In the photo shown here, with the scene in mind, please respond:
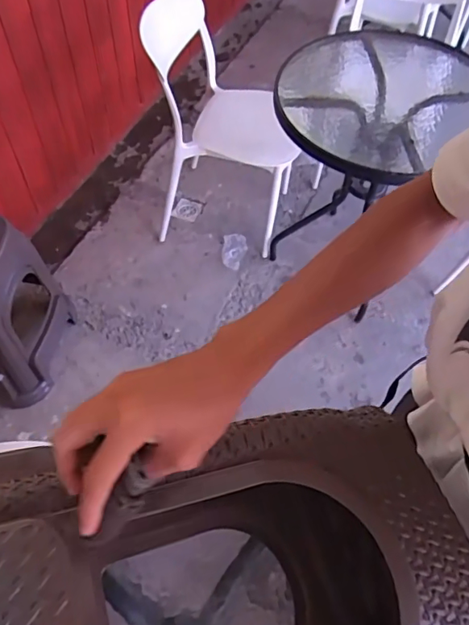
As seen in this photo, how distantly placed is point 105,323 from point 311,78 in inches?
39.56

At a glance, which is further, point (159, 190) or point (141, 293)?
point (159, 190)

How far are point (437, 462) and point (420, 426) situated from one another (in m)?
0.041

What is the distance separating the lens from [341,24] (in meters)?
2.118

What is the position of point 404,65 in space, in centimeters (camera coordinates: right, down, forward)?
(46.3, -67.5, 132.0)

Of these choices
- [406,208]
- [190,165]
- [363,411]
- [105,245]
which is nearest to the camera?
[406,208]

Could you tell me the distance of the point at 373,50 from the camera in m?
1.375

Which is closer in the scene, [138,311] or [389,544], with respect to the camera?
[389,544]

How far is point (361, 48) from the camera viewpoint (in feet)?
4.481

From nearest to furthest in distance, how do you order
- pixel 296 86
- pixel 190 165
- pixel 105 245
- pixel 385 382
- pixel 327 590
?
pixel 327 590 → pixel 296 86 → pixel 385 382 → pixel 105 245 → pixel 190 165

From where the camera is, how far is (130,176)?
2.125 metres

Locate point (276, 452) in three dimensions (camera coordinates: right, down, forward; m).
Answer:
(0.037, 0.122, 0.455)

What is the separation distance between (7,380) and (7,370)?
0.032m

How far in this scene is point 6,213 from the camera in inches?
71.81

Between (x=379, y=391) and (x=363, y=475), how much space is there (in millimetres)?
1181

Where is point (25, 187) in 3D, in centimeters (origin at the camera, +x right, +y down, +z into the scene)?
(-79.0, -47.7, 185.0)

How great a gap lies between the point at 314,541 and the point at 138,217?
5.156 feet

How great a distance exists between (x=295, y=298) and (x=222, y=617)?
0.469m

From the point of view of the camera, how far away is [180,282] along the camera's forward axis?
182.6 cm

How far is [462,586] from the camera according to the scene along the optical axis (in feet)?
1.427

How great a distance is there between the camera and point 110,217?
1968mm

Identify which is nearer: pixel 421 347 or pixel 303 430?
pixel 303 430

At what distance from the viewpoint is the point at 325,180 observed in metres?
2.093
